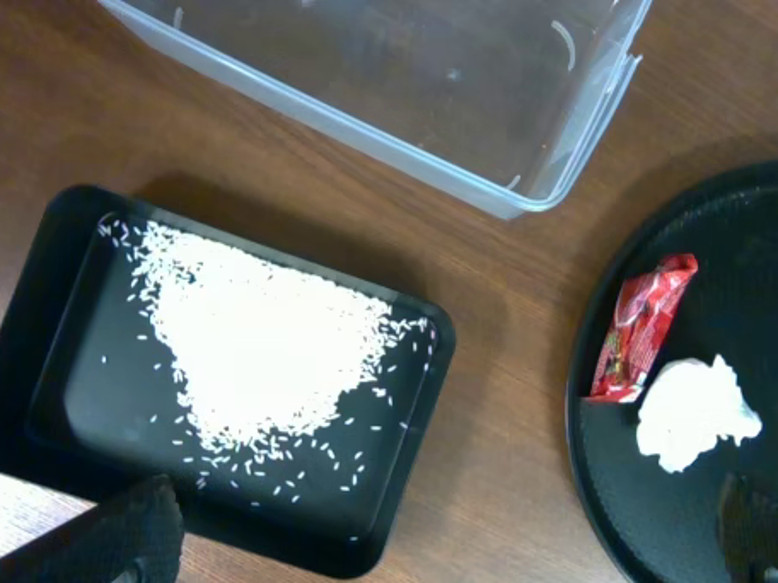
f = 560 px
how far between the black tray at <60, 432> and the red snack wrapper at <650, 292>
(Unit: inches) My estimate is 16.1 inches.
